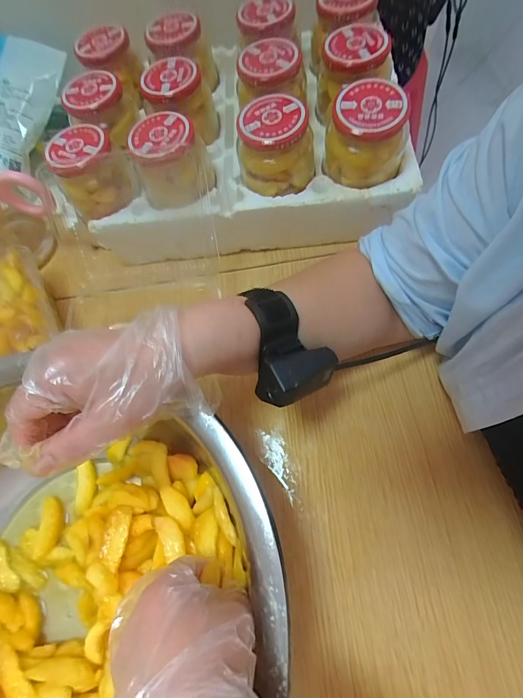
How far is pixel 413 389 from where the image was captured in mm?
369

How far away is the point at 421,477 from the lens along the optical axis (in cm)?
34.3

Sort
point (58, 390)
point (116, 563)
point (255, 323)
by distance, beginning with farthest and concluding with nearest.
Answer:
point (116, 563) > point (255, 323) > point (58, 390)

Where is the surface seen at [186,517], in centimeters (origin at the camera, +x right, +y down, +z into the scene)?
(-6.7, 15.1, 32.5)

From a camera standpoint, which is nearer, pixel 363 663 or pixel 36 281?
pixel 363 663

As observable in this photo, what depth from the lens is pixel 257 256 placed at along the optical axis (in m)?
0.467

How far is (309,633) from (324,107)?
1.814 ft

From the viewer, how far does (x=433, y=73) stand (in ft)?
3.068

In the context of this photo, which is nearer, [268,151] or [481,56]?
[268,151]

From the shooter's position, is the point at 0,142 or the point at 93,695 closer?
the point at 93,695

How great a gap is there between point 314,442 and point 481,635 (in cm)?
20.1

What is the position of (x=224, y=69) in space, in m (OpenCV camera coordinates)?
(-0.050, -0.383, 0.497)

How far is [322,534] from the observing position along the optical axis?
0.333 meters

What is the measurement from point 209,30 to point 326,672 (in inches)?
27.27

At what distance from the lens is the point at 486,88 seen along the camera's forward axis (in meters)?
1.083

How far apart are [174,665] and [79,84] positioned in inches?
22.63

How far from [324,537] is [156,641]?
0.185 metres

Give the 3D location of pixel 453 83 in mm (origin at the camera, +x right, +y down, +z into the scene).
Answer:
(532, -736, 1004)

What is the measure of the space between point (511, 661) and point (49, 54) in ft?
2.724

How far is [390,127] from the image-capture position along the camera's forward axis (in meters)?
0.337

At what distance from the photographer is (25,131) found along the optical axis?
516 mm

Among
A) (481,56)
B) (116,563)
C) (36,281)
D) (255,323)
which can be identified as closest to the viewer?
(255,323)

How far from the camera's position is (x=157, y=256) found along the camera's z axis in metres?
0.468
